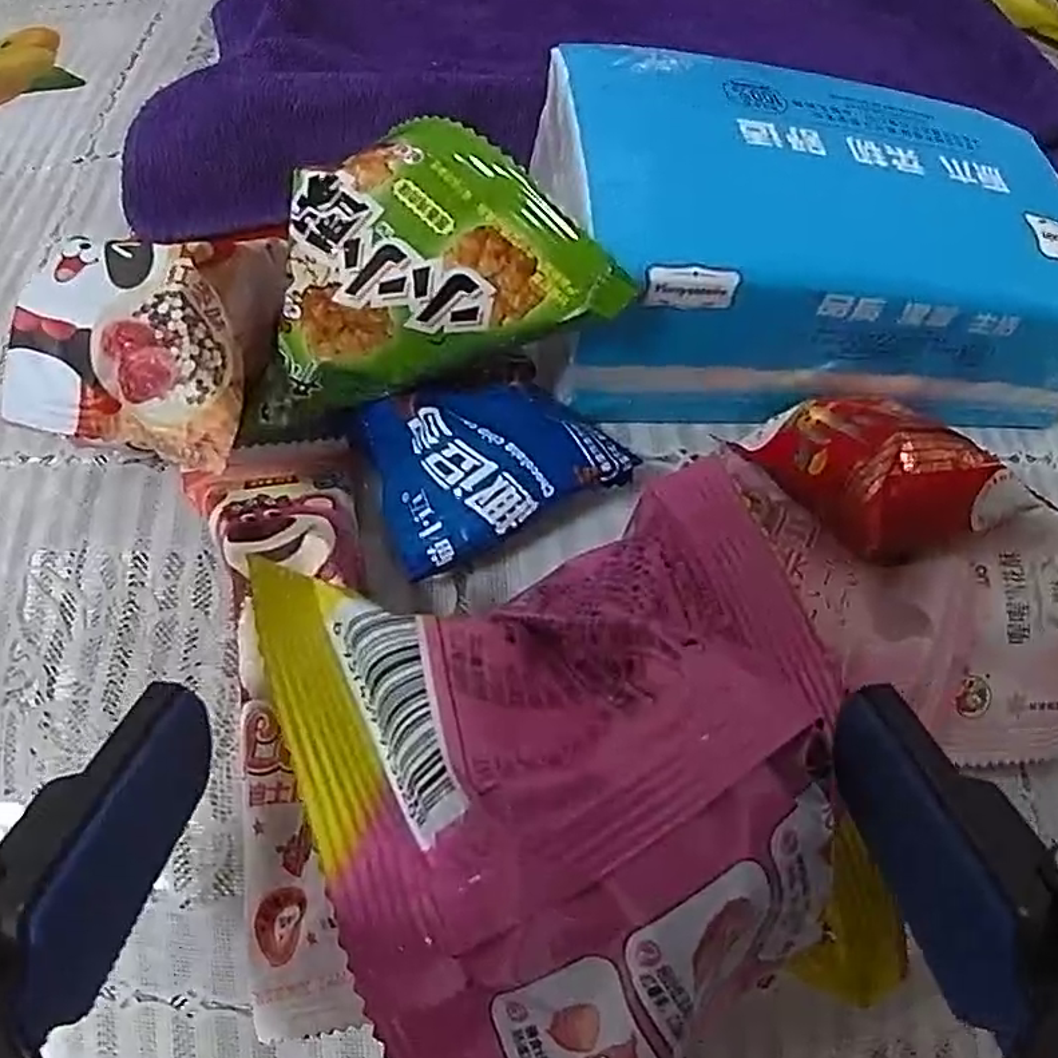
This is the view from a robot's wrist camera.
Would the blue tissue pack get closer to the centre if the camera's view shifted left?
no
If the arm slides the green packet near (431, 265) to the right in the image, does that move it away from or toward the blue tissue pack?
toward
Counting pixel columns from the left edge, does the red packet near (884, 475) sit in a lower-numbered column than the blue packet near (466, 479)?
no
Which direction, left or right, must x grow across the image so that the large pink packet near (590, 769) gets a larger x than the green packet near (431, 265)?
right
